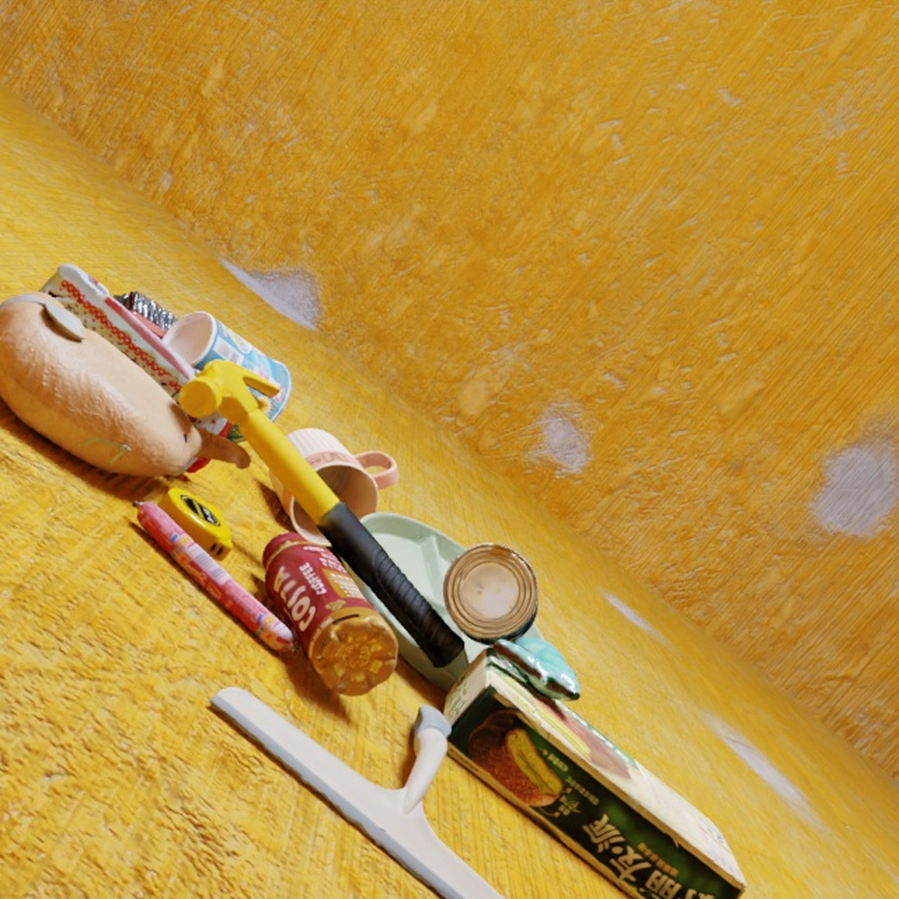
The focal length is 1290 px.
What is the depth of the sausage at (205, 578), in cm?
86.9
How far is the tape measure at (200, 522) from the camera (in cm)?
91.8
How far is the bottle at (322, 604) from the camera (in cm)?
90.2
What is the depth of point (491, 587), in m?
1.001
